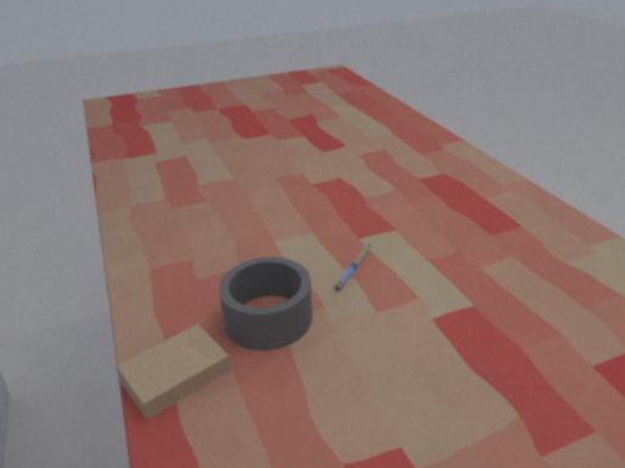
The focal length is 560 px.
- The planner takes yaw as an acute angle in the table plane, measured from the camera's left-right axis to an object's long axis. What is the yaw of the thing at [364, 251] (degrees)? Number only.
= 63
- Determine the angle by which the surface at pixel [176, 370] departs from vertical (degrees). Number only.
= 90
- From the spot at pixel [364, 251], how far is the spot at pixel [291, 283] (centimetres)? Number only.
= 12.0
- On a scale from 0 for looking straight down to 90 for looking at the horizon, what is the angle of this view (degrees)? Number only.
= 57
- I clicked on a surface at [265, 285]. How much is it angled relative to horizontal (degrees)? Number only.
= 90
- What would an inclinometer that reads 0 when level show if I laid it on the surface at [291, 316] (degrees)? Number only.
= 90
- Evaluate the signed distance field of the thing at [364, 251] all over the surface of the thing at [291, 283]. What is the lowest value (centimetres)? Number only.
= 3.7
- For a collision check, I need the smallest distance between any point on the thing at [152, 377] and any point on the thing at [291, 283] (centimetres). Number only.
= 2.2
